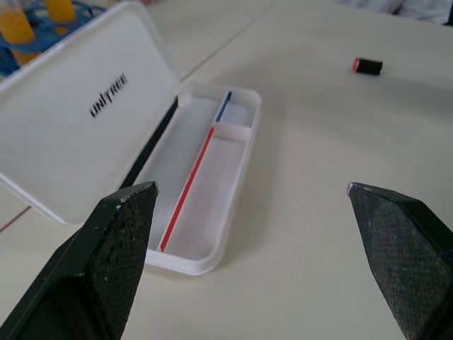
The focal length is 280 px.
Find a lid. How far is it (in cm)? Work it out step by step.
Pixel: (83, 108)
Edges: (44, 53), (127, 173)
Span in pixels = √((127 − 44)² + (173 − 53)²) = 146 px
Physical span ≈ 9.2 cm
Distance = focal length × physical span / span in pixels = 280 × 9.2 / 146 = 17.6 cm
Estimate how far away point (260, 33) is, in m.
0.411
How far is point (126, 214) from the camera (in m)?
0.074
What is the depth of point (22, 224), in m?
0.185
